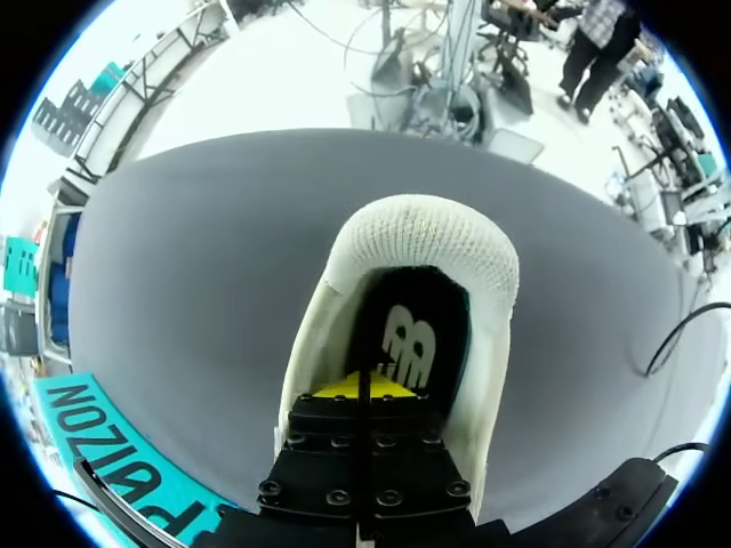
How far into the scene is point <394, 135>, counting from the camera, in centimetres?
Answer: 17.3 cm
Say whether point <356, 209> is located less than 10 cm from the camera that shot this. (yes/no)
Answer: no
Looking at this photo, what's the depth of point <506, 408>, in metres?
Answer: 0.141 m
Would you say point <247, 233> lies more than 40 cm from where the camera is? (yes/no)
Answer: no
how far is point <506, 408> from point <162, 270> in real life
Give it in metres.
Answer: 0.330 m
